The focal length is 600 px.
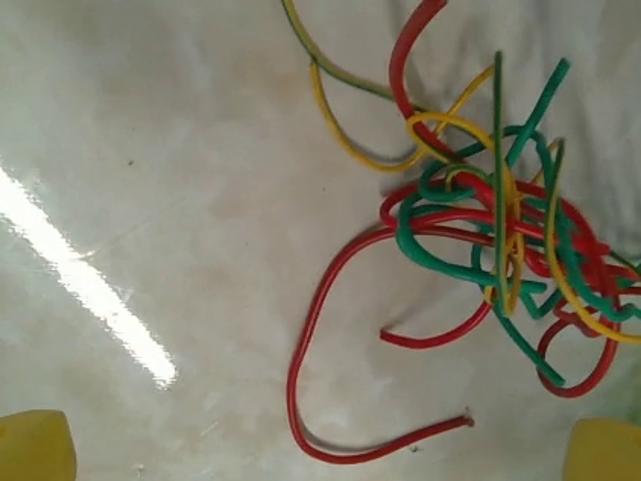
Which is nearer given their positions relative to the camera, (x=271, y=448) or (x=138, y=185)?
(x=138, y=185)

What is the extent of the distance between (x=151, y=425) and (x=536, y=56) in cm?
16.6

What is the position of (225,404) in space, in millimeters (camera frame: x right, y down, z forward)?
(-32, 56, 204)

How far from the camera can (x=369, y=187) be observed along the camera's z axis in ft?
0.570

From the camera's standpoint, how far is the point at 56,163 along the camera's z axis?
14.6cm

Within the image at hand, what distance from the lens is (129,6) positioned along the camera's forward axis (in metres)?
0.132

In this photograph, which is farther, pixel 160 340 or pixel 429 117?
pixel 160 340

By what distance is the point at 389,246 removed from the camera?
7.36 inches

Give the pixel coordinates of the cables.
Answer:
[508, 238]

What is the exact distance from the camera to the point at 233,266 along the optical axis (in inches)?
6.92

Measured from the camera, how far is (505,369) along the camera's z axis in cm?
23.3

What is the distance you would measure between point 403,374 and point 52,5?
6.37 inches

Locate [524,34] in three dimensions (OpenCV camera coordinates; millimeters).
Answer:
(55, -56, 161)

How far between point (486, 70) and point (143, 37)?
0.090 m

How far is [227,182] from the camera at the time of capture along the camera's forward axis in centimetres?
16.1

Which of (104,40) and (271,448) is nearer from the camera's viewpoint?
(104,40)

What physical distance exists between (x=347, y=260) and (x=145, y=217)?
61mm

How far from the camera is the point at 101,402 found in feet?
0.620
